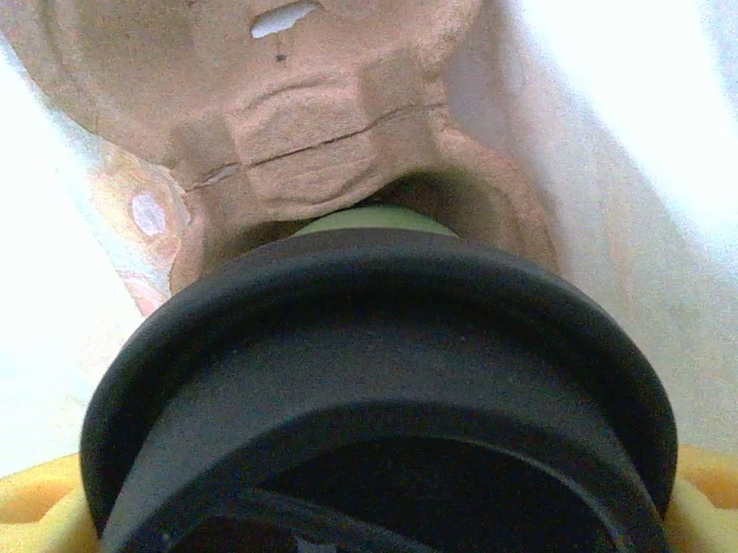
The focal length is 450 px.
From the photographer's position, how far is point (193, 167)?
0.126 m

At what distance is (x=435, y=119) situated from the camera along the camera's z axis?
0.125 meters

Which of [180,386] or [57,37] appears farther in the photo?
[57,37]

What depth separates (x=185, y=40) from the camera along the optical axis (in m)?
0.131

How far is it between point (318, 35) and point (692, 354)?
0.185m

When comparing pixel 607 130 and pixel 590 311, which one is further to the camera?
pixel 607 130

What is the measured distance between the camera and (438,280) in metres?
0.058

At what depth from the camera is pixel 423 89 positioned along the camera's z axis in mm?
122

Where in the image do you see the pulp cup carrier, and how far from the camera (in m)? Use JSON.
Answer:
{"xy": [311, 115], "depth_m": 0.119}

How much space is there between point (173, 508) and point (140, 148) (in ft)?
0.363

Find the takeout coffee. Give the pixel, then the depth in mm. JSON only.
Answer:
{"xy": [381, 335], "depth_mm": 54}

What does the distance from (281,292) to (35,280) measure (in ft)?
0.506

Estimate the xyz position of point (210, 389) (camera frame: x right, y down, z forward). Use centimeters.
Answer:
(-2.0, 1.4, 5.6)

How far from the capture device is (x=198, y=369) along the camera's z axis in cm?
6.1

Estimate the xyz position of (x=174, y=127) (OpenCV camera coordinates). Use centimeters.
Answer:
(-5.5, -4.2, 12.5)

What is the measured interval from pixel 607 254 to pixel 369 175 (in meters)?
0.096

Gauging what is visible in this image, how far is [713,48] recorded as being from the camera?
0.437ft

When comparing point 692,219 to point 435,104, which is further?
point 692,219

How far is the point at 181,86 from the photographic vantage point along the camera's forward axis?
0.436 ft
